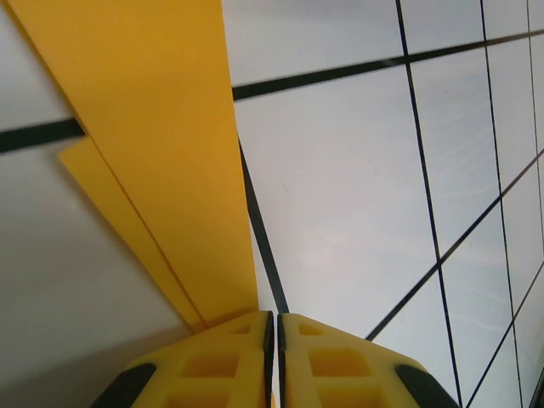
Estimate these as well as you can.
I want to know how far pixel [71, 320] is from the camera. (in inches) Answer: roughly 2.6in
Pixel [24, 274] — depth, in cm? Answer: roughly 6.2cm
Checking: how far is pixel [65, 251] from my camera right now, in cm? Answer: roughly 6.6cm
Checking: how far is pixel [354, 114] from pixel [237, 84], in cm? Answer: roughly 5.2cm
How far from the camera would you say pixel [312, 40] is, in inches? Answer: roughly 4.2in
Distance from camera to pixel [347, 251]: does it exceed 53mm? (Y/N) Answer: Y
